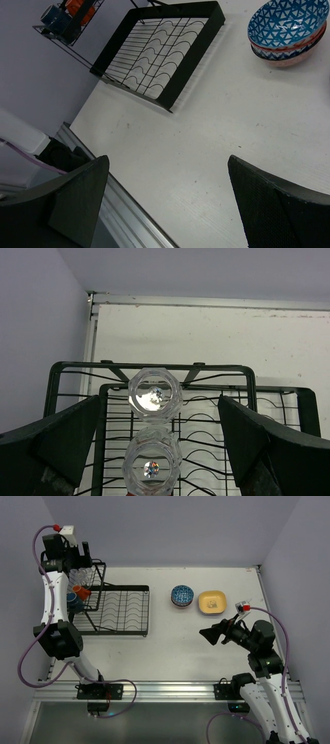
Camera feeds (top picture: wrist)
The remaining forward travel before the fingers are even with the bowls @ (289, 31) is 0.291 meters.
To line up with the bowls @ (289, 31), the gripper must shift right.
